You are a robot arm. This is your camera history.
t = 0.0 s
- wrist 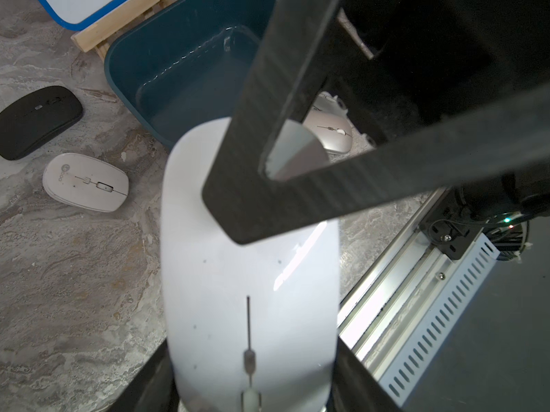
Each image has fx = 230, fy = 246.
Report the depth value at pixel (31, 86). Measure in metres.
0.279
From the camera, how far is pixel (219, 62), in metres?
0.337
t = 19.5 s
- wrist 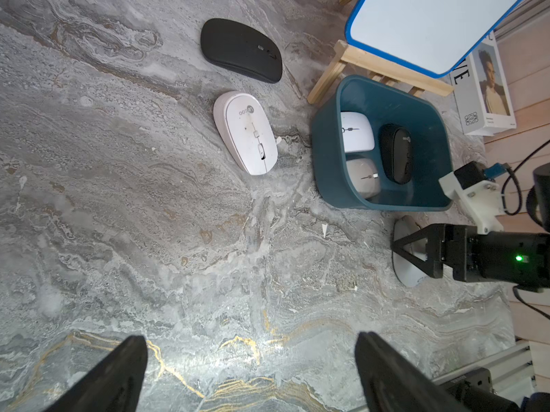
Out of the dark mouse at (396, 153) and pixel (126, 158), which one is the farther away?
dark mouse at (396, 153)
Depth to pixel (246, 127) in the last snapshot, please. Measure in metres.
0.257
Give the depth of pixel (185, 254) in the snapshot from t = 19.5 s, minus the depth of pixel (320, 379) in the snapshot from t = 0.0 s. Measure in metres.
0.156
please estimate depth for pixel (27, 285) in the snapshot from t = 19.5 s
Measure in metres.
0.163
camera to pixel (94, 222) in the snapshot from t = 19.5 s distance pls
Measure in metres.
0.192
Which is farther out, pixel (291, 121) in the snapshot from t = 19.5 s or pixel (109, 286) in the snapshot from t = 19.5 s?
pixel (291, 121) in the snapshot from t = 19.5 s
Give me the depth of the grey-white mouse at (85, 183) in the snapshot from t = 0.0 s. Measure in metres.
0.245
